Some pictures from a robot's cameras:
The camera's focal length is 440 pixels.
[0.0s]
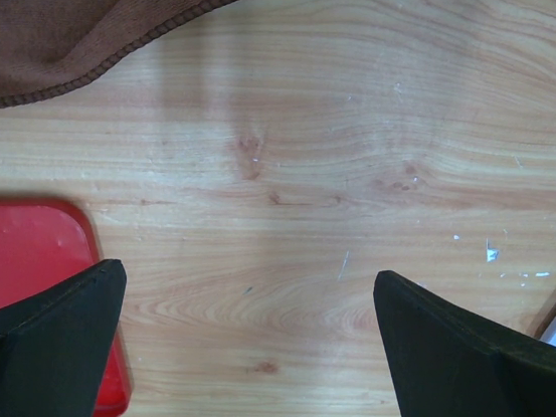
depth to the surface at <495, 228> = 0.274 m
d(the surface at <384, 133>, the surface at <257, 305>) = 0.139 m
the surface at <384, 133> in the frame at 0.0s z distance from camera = 0.240 m
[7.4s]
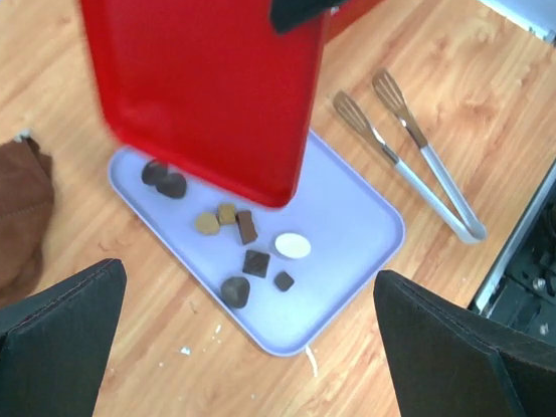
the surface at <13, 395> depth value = 0.077 m
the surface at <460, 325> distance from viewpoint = 0.095 m
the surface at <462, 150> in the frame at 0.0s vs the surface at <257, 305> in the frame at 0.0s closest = the surface at <462, 150> in the frame at 0.0s
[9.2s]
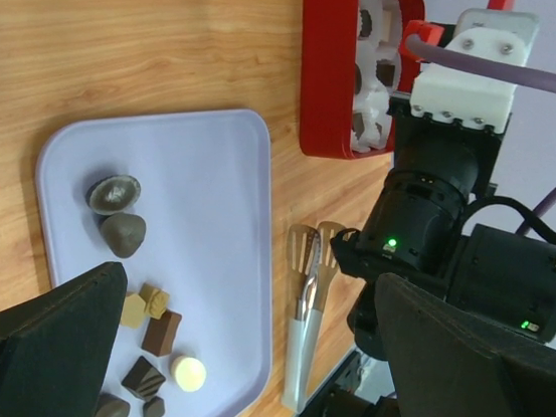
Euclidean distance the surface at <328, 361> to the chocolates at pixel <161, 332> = 0.360 m
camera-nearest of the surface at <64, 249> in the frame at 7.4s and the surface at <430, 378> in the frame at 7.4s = the surface at <430, 378> in the frame at 7.4s
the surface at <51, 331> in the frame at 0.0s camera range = 0.092 m
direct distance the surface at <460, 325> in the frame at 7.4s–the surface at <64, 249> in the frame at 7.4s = 0.467 m
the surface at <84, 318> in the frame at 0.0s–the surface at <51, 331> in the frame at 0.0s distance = 0.019 m
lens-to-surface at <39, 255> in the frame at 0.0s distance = 0.261 m
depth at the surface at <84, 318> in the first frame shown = 0.112 m
